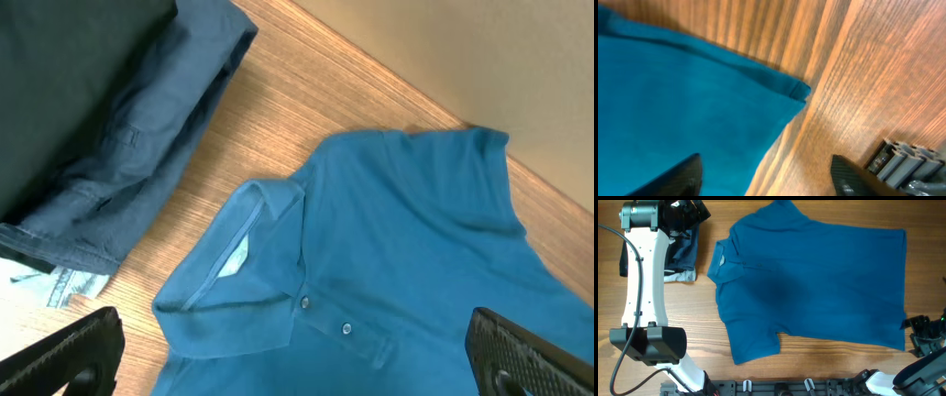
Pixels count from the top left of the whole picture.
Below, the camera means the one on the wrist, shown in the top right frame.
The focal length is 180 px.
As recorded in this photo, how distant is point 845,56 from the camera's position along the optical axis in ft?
0.43

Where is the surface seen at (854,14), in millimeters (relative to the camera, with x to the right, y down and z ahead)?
(56, -55, 116)

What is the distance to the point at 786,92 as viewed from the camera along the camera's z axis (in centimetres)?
14.5

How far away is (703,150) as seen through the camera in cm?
17.6

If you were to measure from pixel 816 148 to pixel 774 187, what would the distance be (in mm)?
79

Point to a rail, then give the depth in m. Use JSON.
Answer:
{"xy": [902, 163], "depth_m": 0.161}

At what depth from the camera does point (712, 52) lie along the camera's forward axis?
129mm

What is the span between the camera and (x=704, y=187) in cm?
20.6

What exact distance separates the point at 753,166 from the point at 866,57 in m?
0.15

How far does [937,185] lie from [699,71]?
24.1 cm

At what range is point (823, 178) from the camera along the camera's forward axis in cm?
20.2

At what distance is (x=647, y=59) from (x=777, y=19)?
0.10m

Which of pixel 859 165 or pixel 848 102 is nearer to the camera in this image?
pixel 848 102

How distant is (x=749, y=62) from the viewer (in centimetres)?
13.2

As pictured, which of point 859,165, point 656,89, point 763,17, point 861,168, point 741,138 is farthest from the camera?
point 859,165

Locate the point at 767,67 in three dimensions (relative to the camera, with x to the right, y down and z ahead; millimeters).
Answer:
(-2, -23, 135)

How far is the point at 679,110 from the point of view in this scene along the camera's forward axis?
155 mm

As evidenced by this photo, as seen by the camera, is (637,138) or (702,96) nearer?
(702,96)
